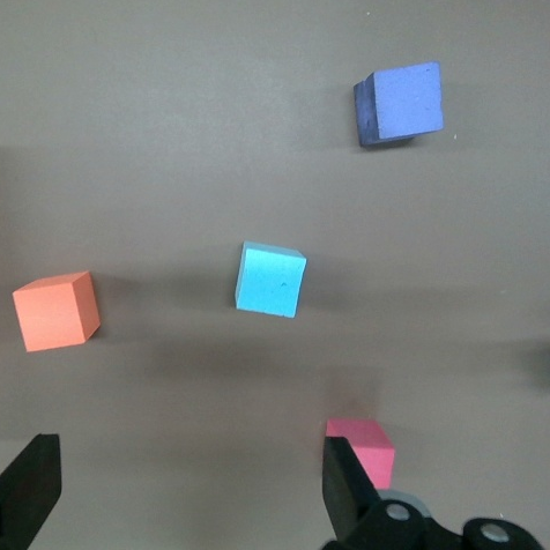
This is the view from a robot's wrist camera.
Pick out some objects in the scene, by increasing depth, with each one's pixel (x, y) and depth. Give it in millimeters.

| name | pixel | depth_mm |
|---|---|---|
| light blue cube | [403, 103] | 396 |
| light blue cube | [269, 280] | 431 |
| orange cube | [56, 311] | 433 |
| pink cube | [370, 443] | 476 |

